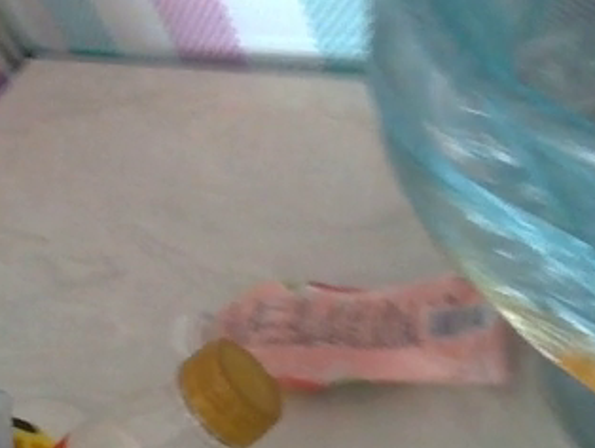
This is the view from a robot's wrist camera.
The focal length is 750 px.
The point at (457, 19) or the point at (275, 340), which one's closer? Going with the point at (457, 19).
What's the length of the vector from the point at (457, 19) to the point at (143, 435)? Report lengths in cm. Just about 17.8 centimeters.
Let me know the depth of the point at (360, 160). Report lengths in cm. About 60.2 centimeters from the camera.
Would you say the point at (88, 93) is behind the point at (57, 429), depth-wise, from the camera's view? yes
